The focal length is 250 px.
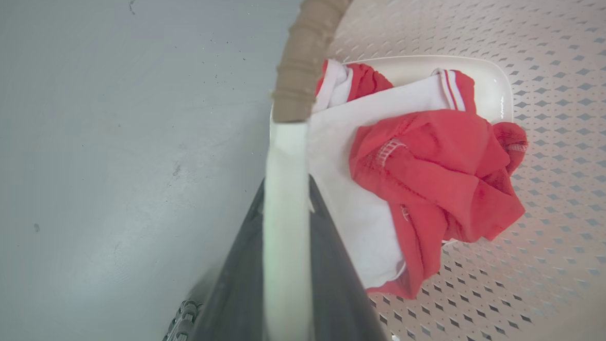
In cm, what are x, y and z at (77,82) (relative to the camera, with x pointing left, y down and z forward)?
(36.5, -14.2, 38.3)

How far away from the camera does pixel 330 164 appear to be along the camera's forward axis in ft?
0.566

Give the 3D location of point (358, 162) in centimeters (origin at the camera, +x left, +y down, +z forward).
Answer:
(-3.6, -0.5, 16.3)

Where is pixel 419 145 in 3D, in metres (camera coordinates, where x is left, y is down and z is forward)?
(-0.077, -0.017, 0.168)

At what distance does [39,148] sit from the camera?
14.83 inches

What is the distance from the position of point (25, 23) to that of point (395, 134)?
1.912ft

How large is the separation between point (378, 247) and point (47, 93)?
1.763 ft

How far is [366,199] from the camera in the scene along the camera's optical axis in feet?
0.585

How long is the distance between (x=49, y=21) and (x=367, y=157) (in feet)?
1.788

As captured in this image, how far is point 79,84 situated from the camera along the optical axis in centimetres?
38.3

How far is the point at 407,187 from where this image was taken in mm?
165

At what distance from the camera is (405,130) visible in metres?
0.161

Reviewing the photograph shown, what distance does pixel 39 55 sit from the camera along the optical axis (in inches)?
14.57

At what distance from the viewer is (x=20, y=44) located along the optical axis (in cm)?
36.1

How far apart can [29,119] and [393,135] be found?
549 millimetres

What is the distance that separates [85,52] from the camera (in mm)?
380
